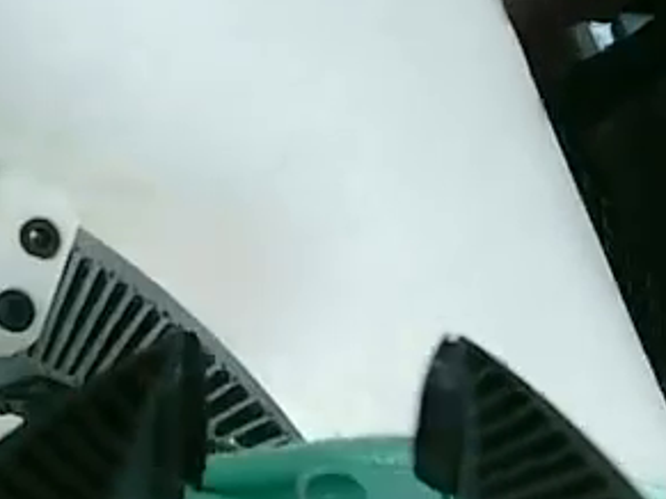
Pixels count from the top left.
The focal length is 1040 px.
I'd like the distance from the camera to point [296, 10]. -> In camera coordinates, point [296, 10] has a depth of 46 cm.
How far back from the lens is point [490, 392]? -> Along the camera's viewing axis, point [490, 392] is 12 cm out.
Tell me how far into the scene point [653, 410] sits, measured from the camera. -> From the lens, point [653, 410] is about 52 cm away.
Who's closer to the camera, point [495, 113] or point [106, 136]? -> Between point [495, 113] and point [106, 136], the one closer to the camera is point [106, 136].
